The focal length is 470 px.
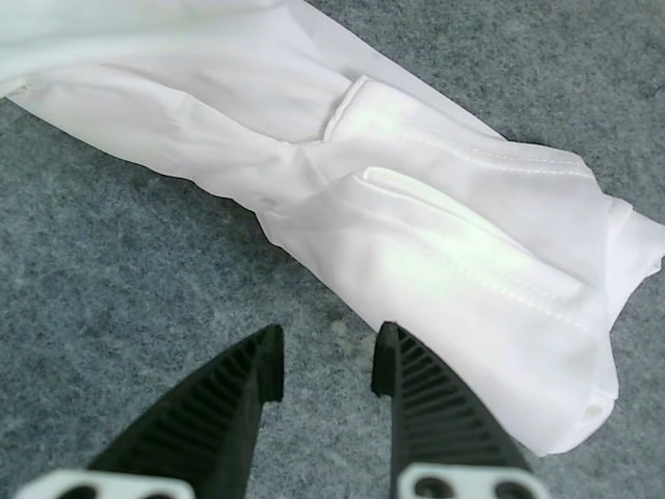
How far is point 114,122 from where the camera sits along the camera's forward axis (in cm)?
17.6

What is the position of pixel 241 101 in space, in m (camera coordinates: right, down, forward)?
(-0.033, -0.057, 0.188)

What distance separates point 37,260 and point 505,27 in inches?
8.99

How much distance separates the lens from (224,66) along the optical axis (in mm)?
189

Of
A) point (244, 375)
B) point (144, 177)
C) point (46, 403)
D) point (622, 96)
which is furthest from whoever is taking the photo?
point (622, 96)

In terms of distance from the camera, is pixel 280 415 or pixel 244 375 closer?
pixel 244 375

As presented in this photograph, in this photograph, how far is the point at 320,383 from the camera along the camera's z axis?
0.179 m

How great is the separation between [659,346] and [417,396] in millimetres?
163

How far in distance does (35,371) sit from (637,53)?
0.988ft

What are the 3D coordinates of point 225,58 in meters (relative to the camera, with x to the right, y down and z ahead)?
(-0.040, -0.074, 0.189)

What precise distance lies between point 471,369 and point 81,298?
138mm

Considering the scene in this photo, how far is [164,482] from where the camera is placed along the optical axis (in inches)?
2.80

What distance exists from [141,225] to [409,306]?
0.107 meters

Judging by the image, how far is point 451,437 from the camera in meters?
0.086

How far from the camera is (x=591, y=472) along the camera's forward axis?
187 millimetres

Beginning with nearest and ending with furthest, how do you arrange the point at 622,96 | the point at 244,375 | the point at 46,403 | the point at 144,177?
the point at 244,375 < the point at 46,403 < the point at 144,177 < the point at 622,96

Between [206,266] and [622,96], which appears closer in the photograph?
[206,266]

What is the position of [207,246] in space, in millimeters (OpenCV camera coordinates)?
(-46, 1, 184)

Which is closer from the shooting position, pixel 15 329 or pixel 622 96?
pixel 15 329

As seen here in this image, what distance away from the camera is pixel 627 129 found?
8.85 inches

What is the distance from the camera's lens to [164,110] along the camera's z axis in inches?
6.80

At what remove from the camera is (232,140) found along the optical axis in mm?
173

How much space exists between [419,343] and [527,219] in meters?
0.098
